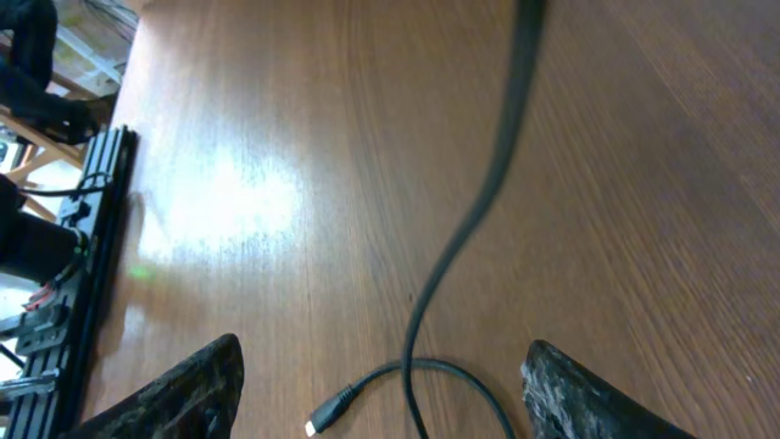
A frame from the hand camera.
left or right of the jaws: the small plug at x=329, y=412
left
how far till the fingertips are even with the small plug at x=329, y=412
5.3 inches
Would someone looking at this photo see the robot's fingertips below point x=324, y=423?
no
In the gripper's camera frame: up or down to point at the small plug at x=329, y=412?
down
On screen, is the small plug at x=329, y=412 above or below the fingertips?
below
